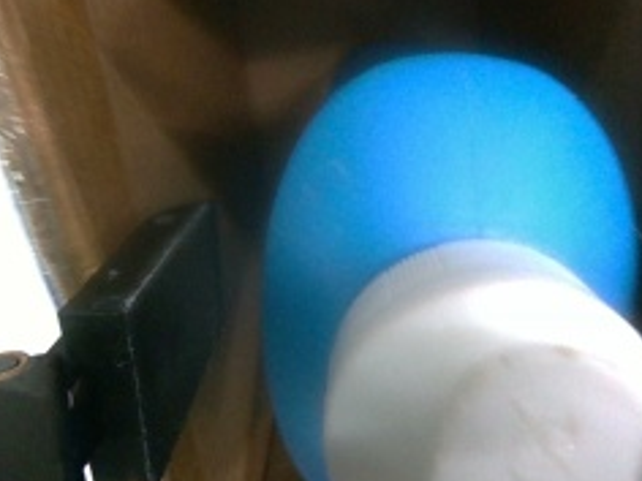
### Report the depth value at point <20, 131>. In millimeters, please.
around 77 mm

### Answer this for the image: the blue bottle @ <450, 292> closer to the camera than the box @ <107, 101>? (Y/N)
Y

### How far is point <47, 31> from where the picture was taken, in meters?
around 0.083 m

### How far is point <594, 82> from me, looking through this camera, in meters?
around 0.118 m

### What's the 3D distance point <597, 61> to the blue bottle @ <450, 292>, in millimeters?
around 86 mm

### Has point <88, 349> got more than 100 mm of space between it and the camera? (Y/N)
N

